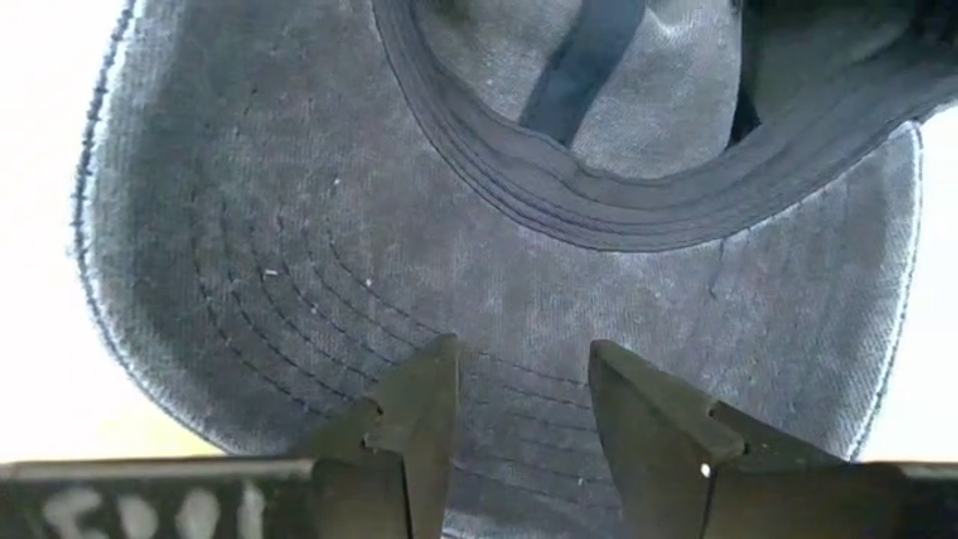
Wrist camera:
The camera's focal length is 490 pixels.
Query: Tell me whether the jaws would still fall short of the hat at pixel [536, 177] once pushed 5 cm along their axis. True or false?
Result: False.
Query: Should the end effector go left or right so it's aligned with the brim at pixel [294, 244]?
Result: Left.
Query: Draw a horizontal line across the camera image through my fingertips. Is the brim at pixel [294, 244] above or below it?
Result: Above.
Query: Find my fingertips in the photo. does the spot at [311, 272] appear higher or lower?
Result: Higher.
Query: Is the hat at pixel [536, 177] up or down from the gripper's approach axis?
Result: Up.
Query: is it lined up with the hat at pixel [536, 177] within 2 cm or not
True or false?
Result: False.
